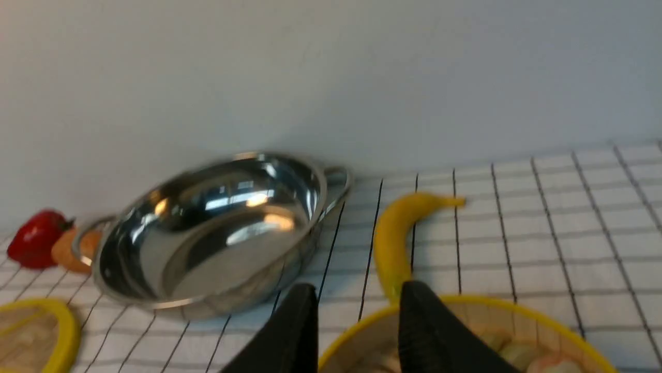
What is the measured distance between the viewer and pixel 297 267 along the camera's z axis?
51.2cm

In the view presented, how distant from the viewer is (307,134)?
0.633 m

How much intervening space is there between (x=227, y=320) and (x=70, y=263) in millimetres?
264

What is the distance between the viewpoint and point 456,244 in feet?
1.678

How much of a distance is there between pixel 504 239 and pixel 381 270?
139 mm

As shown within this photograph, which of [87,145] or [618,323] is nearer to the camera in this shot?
[618,323]

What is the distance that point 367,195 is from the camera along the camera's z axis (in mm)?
634

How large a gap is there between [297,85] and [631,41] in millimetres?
376

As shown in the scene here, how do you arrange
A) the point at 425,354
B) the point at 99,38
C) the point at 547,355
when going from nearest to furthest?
the point at 425,354
the point at 547,355
the point at 99,38

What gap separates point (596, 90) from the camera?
54.4 cm

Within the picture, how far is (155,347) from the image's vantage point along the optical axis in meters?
0.501

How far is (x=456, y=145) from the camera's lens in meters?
0.614

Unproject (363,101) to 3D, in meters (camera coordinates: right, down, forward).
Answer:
(0.029, -0.118, 0.589)

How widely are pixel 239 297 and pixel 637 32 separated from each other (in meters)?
0.499

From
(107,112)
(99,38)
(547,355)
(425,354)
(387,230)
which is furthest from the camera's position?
(107,112)

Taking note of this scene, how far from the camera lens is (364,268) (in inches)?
20.40

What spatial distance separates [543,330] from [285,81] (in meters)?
0.405

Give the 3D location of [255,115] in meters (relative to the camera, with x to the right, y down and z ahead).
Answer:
(-0.114, -0.105, 0.623)

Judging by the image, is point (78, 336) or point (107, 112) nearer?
point (78, 336)

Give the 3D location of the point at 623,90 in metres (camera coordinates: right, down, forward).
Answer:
(0.324, -0.120, 0.540)

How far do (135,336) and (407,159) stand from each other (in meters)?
0.396

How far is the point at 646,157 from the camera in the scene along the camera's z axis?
55.1 cm

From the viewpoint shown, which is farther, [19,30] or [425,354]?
[19,30]
